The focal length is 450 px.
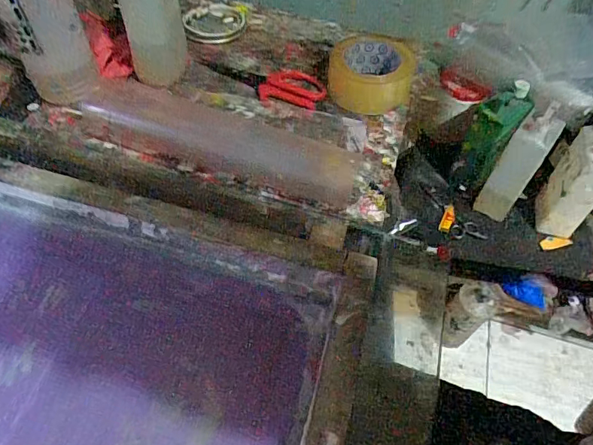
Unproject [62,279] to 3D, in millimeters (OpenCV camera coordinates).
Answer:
(-223, 54, 426)

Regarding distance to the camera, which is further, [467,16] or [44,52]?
[467,16]

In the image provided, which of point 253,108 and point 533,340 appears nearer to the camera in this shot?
point 253,108

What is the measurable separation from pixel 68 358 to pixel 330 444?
23.5 cm

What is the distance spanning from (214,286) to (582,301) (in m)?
0.899

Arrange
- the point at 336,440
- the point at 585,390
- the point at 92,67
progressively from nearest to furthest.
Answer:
the point at 336,440 < the point at 92,67 < the point at 585,390

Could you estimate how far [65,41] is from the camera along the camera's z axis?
531mm

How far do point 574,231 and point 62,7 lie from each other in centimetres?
89.1

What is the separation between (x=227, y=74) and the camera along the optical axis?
2.148 feet

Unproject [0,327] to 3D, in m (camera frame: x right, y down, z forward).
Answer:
(-0.264, 0.094, 0.399)

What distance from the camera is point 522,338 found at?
113.0 centimetres

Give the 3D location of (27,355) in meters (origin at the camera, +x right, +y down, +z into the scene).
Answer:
(-0.233, 0.115, 0.387)

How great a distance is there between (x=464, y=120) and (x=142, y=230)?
0.603 meters

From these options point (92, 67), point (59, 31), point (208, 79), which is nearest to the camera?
point (59, 31)

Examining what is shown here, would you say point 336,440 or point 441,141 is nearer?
point 336,440

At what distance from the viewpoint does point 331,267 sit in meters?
0.424

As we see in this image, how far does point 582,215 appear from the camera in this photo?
2.624 ft

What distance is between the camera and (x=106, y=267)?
434 millimetres

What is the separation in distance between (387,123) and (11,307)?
47.7 centimetres

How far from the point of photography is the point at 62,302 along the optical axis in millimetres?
416

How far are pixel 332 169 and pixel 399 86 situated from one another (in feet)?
0.529

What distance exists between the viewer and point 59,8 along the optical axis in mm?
513

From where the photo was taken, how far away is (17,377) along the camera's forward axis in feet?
1.234
